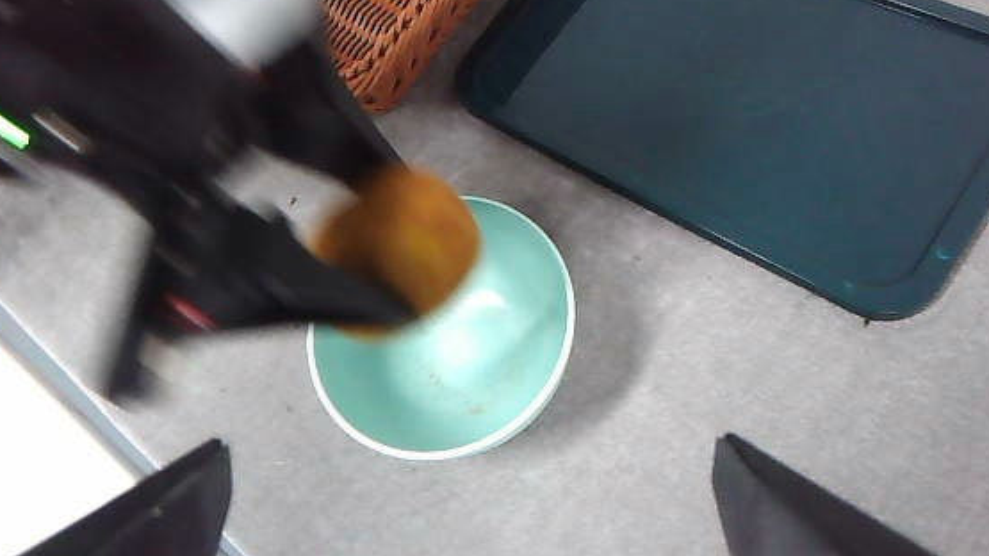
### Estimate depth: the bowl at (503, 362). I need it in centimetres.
Roughly 38.9 cm

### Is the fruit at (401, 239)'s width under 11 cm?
Yep

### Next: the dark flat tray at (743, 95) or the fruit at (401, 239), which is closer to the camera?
The fruit

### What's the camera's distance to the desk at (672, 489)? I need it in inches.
Roughly 13.6 in

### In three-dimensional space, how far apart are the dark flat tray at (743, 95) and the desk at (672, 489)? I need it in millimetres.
Roughly 200 mm

